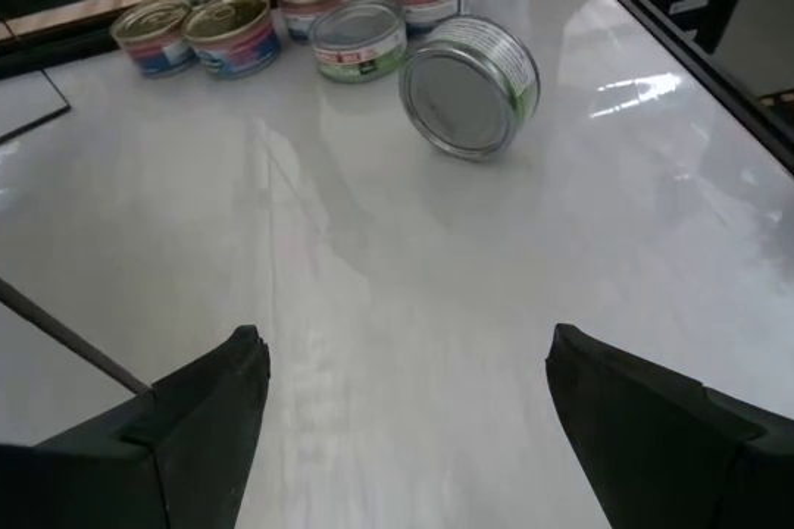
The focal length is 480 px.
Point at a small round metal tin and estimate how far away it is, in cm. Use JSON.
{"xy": [356, 34], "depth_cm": 40.3}
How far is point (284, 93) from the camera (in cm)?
42.9
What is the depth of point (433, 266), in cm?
28.6
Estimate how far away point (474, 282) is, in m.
0.274
